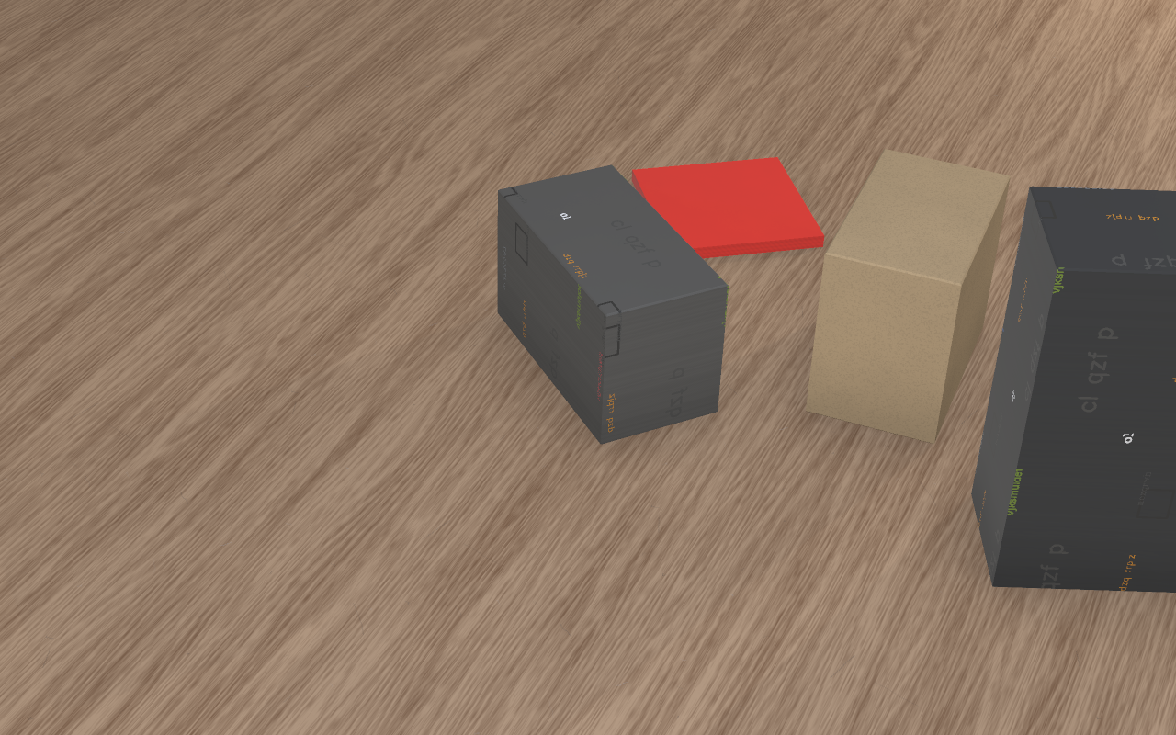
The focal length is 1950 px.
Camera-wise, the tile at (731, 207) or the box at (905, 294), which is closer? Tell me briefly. I'd say the box.
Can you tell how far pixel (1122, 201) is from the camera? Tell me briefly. It's about 0.816 meters away.
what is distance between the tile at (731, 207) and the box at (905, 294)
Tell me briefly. The distance is about 0.220 meters.
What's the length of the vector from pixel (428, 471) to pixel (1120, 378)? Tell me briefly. The distance is about 0.322 meters.
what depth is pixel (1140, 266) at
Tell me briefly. Pixel (1140, 266) sits about 0.775 meters away.
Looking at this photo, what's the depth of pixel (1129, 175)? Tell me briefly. Depth: 1.175 meters.
